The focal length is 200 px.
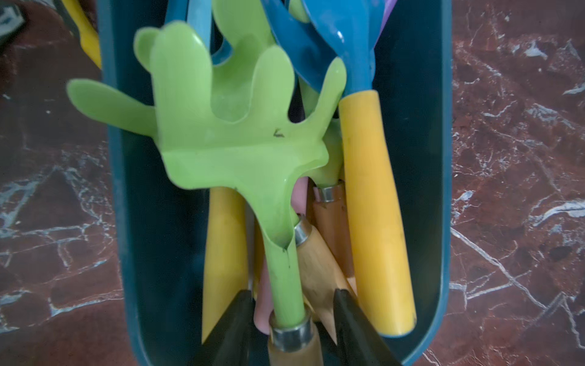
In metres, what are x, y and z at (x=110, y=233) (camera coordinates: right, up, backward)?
(-0.133, -0.035, -0.150)

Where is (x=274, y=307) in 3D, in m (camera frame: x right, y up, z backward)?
(-0.007, -0.046, -0.080)

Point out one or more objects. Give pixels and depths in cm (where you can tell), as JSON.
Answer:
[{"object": "green rake", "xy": [233, 136]}, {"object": "wooden handle", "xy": [319, 263]}, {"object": "storage box", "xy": [421, 159], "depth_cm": 12.2}]

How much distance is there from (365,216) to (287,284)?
0.041 meters

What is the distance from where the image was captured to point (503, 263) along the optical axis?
0.663ft

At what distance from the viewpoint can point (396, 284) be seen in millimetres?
86

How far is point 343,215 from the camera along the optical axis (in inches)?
4.51

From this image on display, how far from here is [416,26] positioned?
117mm

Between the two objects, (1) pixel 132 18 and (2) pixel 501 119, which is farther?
(2) pixel 501 119

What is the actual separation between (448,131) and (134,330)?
0.582 ft

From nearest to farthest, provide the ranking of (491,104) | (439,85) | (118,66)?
(118,66) < (439,85) < (491,104)

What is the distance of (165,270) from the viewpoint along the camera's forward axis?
0.113 m

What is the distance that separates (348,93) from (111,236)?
18.3 cm

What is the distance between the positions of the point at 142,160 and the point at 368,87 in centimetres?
10.9

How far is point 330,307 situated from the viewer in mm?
92

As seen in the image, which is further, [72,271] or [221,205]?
[72,271]

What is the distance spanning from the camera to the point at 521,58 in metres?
0.191

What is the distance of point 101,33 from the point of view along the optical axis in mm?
83
